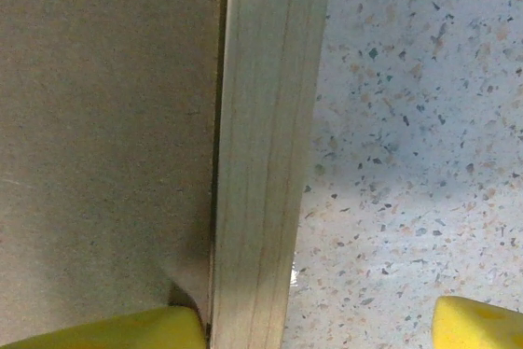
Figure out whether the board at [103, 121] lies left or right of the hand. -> The board at [103, 121]? left.
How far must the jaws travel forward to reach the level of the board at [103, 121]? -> 0.007 m forward.
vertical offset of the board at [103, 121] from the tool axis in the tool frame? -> Move 0.049 m up.
